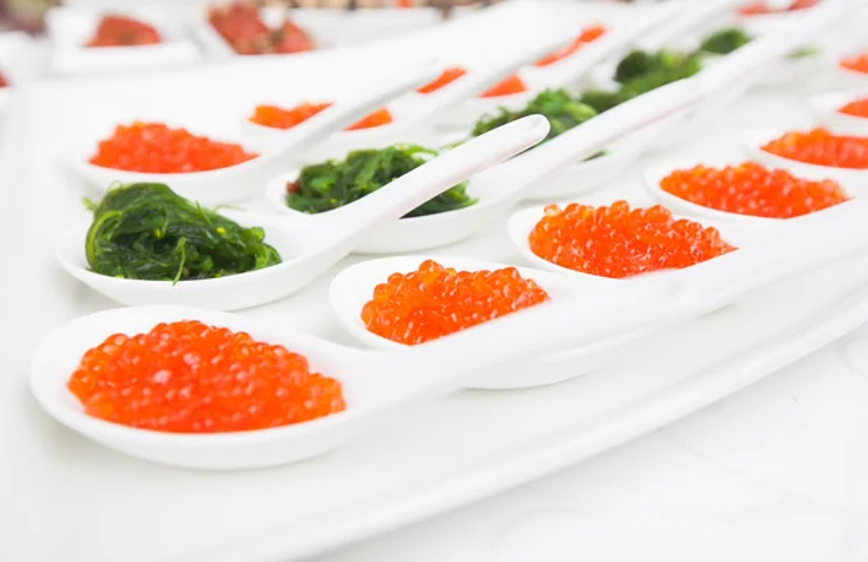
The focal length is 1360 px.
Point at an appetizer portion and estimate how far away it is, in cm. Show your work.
Position in the image: (200, 381)
Edge pixels: (73, 372), (342, 390)
Span in the image = √((342 - 73)² + (390 - 372)²) = 270 px
Physical span ≈ 4.1 cm
Distance from the camera = focal length · physical span / span in the image = 1360 · 4.1 / 270 = 20.7 cm
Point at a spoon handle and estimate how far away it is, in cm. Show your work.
Position in the image: (434, 177)
Edge pixels: (327, 229), (547, 122)
Span in the image = √((547 - 327)² + (229 - 122)²) = 245 px
Physical span ≈ 4.6 cm
Distance from the camera = focal length · physical span / span in the image = 1360 · 4.6 / 245 = 25.5 cm
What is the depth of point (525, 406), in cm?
22.0
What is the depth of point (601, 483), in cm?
21.3
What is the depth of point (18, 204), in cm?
29.2
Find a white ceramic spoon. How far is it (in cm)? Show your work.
Position in the image: (347, 365)
Edge pixels: (48, 409), (669, 313)
Span in the image = √((669 - 48)² + (409 - 313)²) = 628 px
Physical span ≈ 9.3 cm
Distance from the camera = focal length · physical span / span in the image = 1360 · 9.3 / 628 = 20.1 cm
